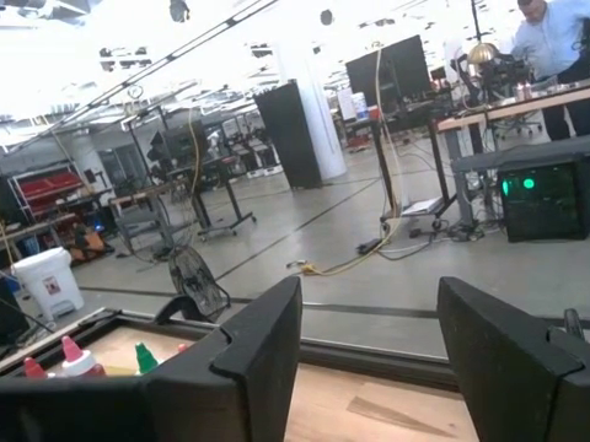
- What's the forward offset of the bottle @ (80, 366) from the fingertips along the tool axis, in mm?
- 227mm more.
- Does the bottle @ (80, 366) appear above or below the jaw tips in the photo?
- The bottle @ (80, 366) appears below the jaw tips in the photo.
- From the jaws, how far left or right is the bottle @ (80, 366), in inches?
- 10.5in left.
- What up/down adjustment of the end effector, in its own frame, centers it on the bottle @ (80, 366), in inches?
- Move the gripper 8.7in down.
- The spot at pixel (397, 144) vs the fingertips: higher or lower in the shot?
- The spot at pixel (397, 144) is higher in the shot.
